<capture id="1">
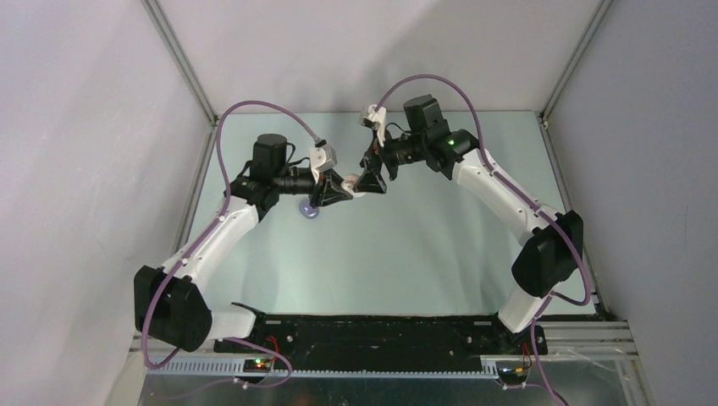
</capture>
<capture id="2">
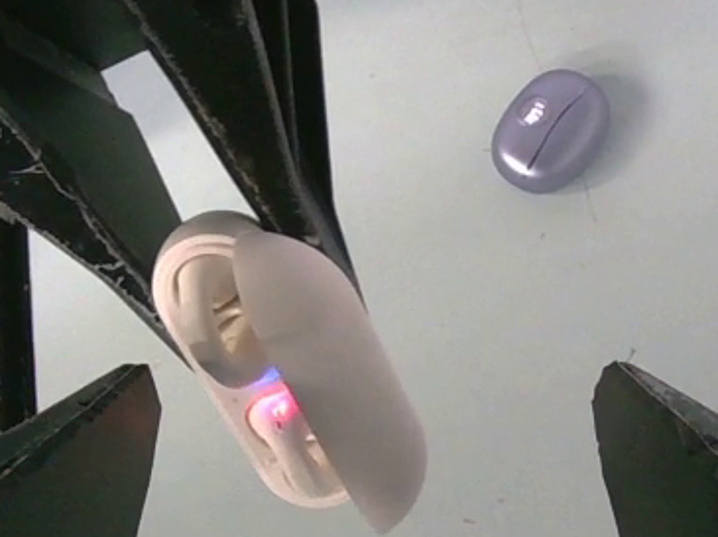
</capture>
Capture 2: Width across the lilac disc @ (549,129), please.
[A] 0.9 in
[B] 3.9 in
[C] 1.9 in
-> C
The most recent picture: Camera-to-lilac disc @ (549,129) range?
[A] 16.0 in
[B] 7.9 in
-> A
